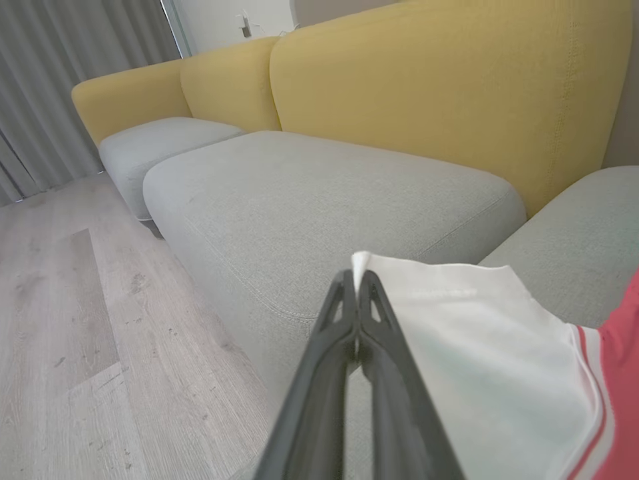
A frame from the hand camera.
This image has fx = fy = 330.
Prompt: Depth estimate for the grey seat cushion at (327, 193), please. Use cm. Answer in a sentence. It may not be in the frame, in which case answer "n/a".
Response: The depth is 66.3 centimeters.

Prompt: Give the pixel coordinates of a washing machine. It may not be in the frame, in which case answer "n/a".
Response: n/a

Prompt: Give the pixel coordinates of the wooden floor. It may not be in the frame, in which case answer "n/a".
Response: (28, 321)

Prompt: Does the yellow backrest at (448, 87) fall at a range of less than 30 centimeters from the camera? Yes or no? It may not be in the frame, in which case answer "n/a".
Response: No.

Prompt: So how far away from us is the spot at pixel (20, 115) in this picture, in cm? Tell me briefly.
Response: 250.1 centimeters from the camera.

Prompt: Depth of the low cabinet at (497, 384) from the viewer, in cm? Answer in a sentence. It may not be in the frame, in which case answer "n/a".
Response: n/a

